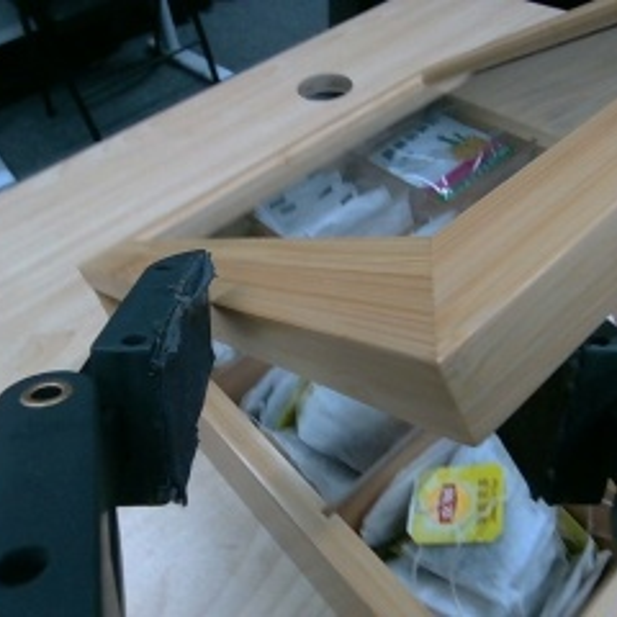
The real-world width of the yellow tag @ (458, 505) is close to 1.2 inches.
